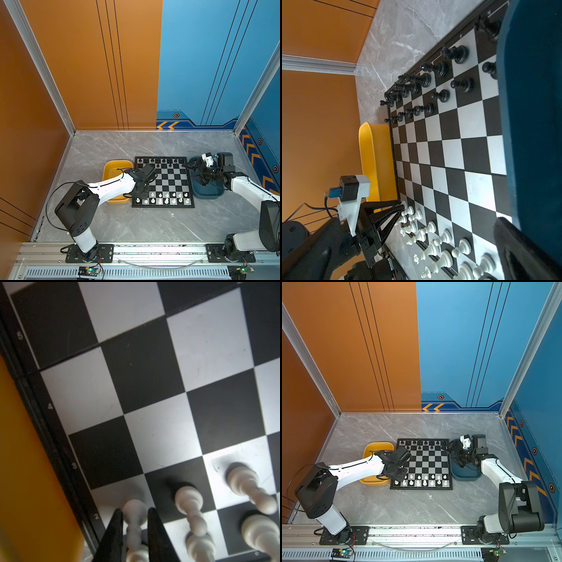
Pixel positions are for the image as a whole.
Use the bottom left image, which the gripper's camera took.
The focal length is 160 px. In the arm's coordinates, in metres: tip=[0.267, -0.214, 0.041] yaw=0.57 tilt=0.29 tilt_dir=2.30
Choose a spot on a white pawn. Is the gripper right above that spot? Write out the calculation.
White pawn: pixel (135, 509)
Where the gripper would land: (134, 519)
Offset right in the picture ≈ 0.000 m
Offset up in the picture ≈ 0.004 m
Picture right, in the arm's axes = (cos(yaw), sin(yaw)) = (cos(0.57), sin(0.57)) = (0.842, 0.540)
Picture up, in the arm's axes = (-sin(yaw), cos(yaw)) = (-0.540, 0.842)
Move = offset right × picture right + offset up × picture up = 0.000 × (0.842, 0.540) + 0.004 × (-0.540, 0.842) = (-0.002, 0.003) m
Target = tip + move = (0.267, -0.214) + (-0.002, 0.003) = (0.265, -0.211) m
Distance to move = √((-0.002)² + 0.003²) = 0.004 m
Lined up (within 0.02 m)? 0.004 < 0.02, so yes
